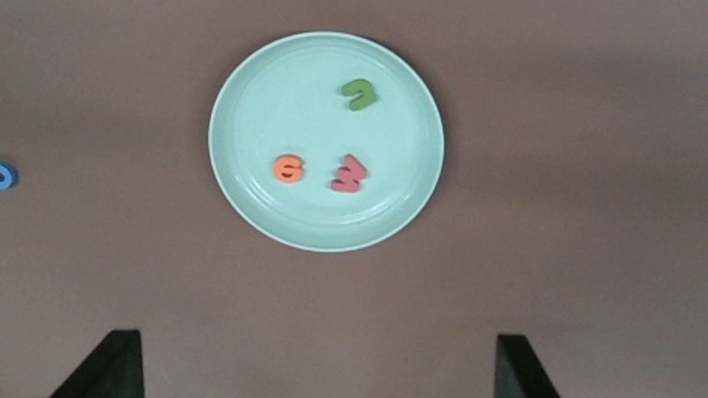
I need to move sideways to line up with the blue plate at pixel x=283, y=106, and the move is 2.2 in to the left.
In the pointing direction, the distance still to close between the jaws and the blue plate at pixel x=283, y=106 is 14.2 in.
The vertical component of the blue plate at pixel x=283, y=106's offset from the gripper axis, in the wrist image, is 1.5 in up.
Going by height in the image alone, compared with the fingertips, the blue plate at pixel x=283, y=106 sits higher.
